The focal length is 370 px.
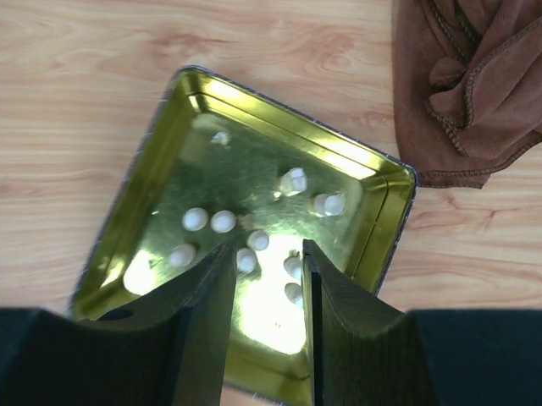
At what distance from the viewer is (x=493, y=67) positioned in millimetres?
232

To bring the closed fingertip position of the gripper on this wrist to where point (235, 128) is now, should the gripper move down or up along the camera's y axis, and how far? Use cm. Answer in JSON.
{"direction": "up", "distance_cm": 7.4}

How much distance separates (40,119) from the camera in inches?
10.25

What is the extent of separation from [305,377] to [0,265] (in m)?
0.230

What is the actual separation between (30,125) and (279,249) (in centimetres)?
19.8

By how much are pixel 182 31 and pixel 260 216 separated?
15.1 cm

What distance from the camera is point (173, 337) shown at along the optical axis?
0.063 m

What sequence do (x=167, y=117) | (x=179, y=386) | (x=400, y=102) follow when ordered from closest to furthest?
(x=179, y=386), (x=167, y=117), (x=400, y=102)

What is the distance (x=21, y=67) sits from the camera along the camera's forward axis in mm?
260

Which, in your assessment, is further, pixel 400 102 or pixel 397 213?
pixel 400 102

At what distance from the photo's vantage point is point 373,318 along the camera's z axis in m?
0.070

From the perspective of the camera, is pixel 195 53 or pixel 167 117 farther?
pixel 195 53

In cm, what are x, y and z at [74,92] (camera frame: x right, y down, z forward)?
(-14.0, -7.9, 26.3)

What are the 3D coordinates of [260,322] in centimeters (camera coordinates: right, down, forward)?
(-0.7, 8.9, 27.2)

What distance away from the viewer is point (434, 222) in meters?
0.291

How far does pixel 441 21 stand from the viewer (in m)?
0.277

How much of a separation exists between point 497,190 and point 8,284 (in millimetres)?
379

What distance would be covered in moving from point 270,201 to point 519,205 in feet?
0.697

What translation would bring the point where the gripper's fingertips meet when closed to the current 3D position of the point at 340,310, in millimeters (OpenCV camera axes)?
(15, 4, -74)

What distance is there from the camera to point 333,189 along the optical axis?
28.1 centimetres

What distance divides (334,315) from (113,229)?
0.613ft

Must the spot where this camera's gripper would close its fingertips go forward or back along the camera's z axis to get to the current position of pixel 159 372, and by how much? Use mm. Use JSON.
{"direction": "back", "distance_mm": 92}

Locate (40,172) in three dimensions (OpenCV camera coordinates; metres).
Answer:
(-0.162, -0.022, 0.260)

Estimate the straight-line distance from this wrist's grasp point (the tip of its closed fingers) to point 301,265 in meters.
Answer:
0.126

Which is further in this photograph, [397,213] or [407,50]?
[407,50]

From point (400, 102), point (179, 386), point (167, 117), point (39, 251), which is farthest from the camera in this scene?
point (400, 102)

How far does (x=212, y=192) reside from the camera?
0.270 m
